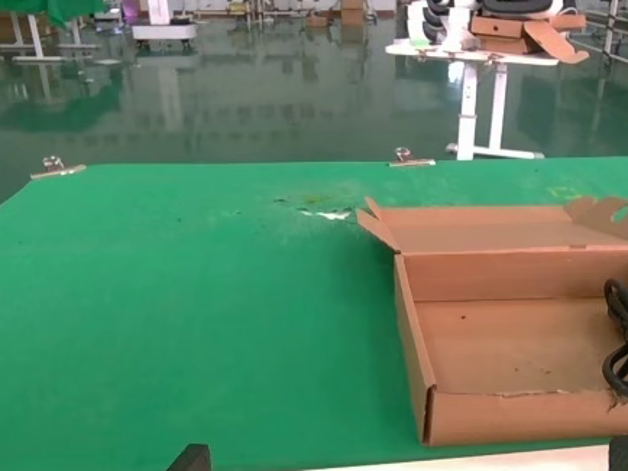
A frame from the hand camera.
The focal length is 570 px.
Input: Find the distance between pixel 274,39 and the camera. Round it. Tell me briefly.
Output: The camera is 5.7m from pixel 274,39.
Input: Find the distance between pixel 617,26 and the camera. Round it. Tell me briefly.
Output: The camera is 5.0m from pixel 617,26.
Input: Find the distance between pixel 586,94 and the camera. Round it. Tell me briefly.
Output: The camera is 4.1m from pixel 586,94.
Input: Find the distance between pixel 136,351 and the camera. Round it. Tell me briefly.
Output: The camera is 0.5m from pixel 136,351.
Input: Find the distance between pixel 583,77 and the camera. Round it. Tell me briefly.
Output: The camera is 4.6m from pixel 583,77.
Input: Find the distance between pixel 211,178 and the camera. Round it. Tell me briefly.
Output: The camera is 0.9m from pixel 211,178.
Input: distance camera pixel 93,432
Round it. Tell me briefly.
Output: Roughly 0.4m.
